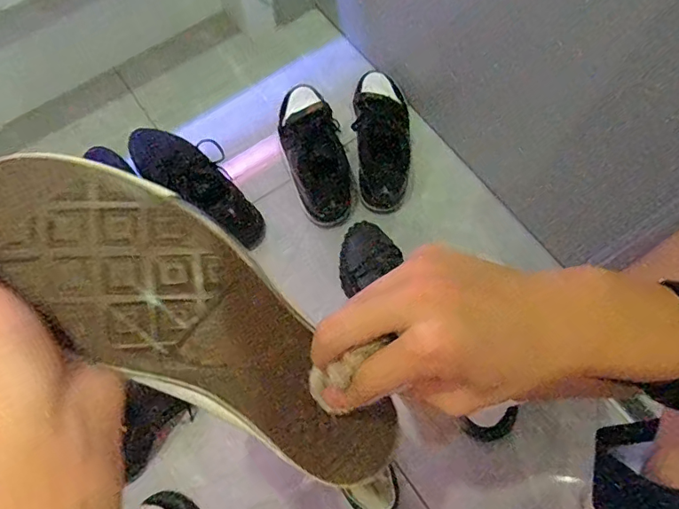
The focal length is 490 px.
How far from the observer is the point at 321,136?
876 millimetres

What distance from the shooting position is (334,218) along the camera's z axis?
2.880 feet

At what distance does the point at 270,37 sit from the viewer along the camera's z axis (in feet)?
3.391

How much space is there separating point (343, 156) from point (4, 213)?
0.675 meters

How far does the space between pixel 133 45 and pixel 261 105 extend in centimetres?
30.0

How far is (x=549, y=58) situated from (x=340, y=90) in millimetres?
481

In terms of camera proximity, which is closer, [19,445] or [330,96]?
[19,445]

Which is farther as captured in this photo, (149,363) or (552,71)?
(552,71)

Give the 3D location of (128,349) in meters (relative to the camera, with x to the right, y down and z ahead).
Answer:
(-0.116, 0.052, 0.270)

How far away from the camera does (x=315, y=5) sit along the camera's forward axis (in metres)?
1.047

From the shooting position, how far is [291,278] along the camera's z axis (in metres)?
0.900

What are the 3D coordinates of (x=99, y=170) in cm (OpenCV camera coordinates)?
(-13.3, -4.6, 27.3)

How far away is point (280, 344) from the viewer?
0.294 meters

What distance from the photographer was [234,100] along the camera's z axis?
3.320 feet

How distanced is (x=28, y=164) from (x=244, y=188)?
65.4 cm

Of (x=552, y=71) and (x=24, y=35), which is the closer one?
(x=552, y=71)

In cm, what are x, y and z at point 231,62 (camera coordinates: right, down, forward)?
(-22.7, -40.3, 103.6)

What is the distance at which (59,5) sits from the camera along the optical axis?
0.915m

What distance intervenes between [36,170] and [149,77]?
836 millimetres

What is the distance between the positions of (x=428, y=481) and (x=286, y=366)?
0.588 m

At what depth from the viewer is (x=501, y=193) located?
0.912m

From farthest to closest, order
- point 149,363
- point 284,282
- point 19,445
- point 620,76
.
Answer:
point 284,282 > point 620,76 > point 149,363 > point 19,445

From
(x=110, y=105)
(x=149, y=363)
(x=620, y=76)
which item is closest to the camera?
(x=149, y=363)
